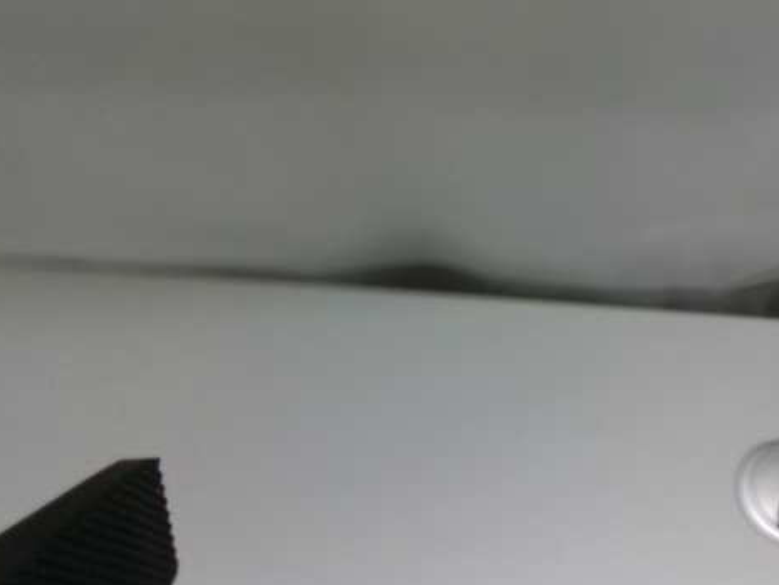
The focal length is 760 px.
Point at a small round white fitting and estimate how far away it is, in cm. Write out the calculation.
Pixel: (776, 488)
Opposite edges: (759, 530), (776, 439)
Size in the image = sqrt((776 - 759)^2 + (530 - 439)^2) = 93 px
Actual size ≈ 4.9 cm
Depth = focal length * actual size / size in the image = 760 * 4.9 / 93 = 40.0 cm
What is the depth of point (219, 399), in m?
0.427
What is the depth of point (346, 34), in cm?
31.0
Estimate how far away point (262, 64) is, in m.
0.326
